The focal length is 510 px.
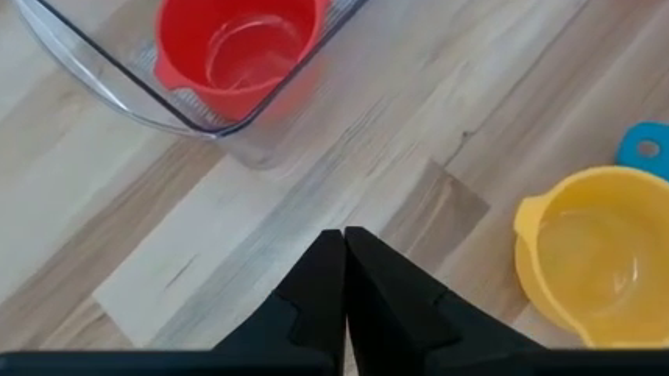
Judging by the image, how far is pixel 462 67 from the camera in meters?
0.30

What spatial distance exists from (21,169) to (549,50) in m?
0.33

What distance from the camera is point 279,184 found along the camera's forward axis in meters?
0.29

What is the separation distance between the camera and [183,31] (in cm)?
27.4

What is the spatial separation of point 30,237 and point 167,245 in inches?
3.39

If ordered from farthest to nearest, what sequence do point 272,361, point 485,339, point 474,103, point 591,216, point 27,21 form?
point 474,103 → point 591,216 → point 27,21 → point 485,339 → point 272,361

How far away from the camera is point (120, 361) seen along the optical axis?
0.114 feet

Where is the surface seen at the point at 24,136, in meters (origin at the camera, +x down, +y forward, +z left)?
(-0.032, 0.304, 0.197)

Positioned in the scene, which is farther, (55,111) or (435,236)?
(55,111)

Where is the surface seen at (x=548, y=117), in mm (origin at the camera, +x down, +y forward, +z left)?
(-39, 288, -118)

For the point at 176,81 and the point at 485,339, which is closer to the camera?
the point at 485,339

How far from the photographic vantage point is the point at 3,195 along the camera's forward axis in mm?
295

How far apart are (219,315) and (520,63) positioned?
8.74 inches

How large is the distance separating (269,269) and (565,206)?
0.513 feet

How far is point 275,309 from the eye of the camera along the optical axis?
69 millimetres

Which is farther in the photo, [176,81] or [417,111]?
[417,111]

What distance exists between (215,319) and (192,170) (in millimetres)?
85

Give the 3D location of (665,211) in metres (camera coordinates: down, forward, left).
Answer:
(0.010, 0.238, -0.148)

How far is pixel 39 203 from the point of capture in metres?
0.29

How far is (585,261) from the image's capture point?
0.880 ft

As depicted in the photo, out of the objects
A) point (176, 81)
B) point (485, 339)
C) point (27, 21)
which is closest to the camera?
point (485, 339)

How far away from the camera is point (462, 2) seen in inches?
12.16

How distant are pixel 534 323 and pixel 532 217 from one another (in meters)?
0.07
